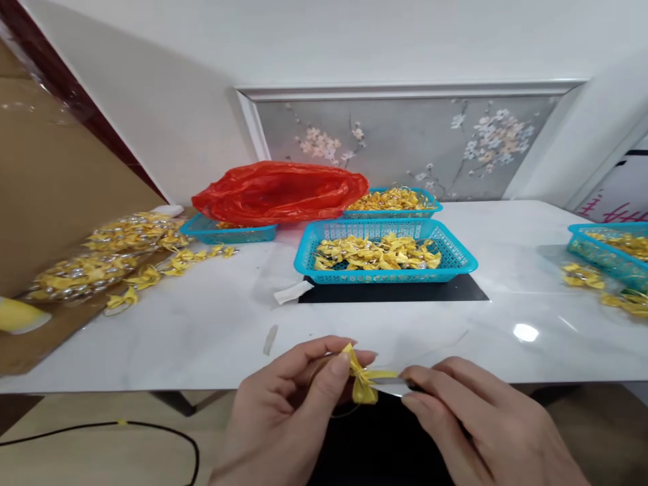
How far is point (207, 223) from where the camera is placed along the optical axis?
1.838 ft

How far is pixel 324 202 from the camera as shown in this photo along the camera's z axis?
461 mm

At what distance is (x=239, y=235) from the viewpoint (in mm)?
504

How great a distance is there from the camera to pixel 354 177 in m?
0.485

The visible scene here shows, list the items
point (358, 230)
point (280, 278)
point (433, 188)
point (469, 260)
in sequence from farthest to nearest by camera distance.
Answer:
point (433, 188)
point (358, 230)
point (280, 278)
point (469, 260)

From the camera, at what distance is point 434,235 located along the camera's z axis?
42.0cm

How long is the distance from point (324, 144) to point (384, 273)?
480 millimetres

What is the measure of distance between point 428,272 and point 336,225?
9.00 inches

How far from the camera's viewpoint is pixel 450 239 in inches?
14.89

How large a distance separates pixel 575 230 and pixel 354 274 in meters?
0.448

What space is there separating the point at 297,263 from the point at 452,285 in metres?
0.261

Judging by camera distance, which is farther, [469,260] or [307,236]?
[307,236]

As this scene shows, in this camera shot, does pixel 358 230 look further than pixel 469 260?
Yes

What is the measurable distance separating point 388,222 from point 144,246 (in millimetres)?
525

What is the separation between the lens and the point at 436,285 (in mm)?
346

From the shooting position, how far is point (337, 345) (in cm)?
16.8

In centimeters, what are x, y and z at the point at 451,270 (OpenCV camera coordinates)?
(20.5, 5.9, 32.6)

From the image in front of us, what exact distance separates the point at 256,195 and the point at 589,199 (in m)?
1.030

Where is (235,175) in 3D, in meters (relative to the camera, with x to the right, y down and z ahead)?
(-0.186, -0.191, 0.476)

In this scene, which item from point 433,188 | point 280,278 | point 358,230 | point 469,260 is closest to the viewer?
point 469,260

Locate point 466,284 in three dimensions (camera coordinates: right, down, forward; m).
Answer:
(0.239, 0.092, 0.338)

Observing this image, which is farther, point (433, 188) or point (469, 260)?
point (433, 188)

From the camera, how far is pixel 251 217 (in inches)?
18.39
